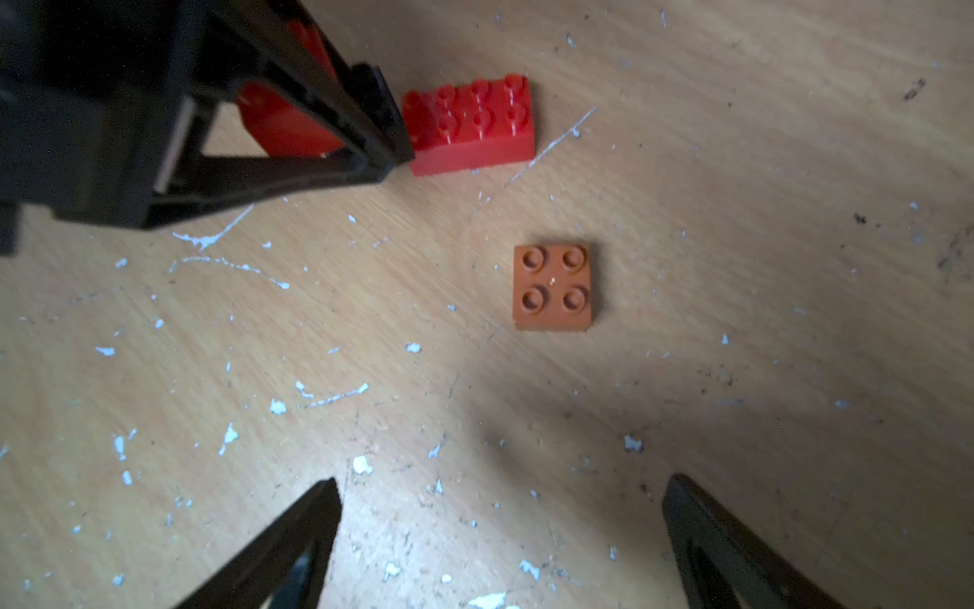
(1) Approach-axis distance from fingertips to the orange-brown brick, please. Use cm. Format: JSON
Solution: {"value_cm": 6.9}
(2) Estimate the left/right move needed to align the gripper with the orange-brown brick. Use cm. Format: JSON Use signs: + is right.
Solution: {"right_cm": 2.4}
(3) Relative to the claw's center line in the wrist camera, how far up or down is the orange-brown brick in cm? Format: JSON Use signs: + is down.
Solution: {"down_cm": -3.6}
